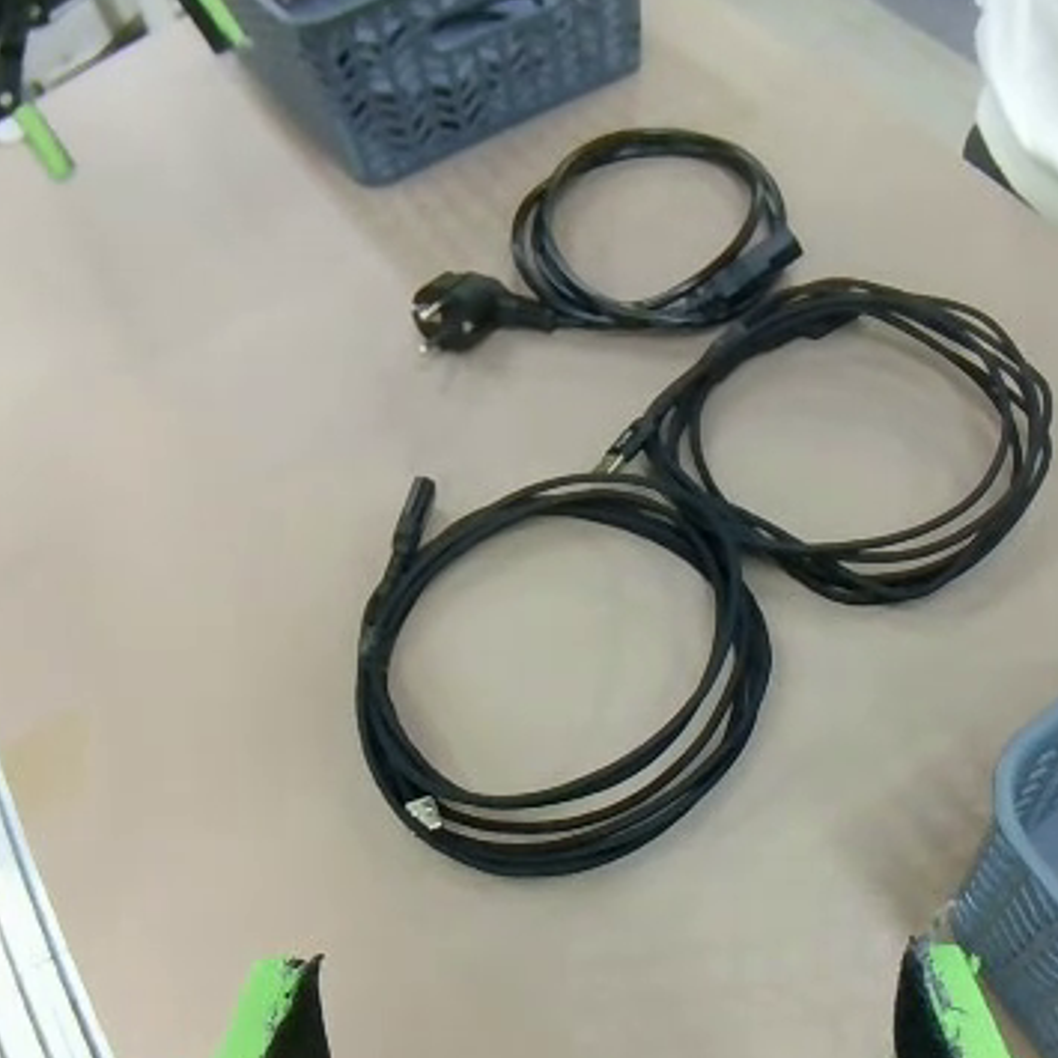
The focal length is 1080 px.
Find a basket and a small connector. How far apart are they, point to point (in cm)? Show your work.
Basket: pixel (403, 46), depth: about 50.6 cm
Small connector: pixel (463, 308), depth: about 49.6 cm
Gap across the image: about 16.7 cm
Depth gap = 50.6 - 49.6 = 1.0 cm
Total distance = sqrt(gap across the image^2 + depth gap^2) = sqrt(16.7^2 + 1.0^2) = 16.7 cm
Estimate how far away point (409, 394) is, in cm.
50.9
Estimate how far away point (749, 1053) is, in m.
0.36
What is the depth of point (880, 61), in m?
2.02
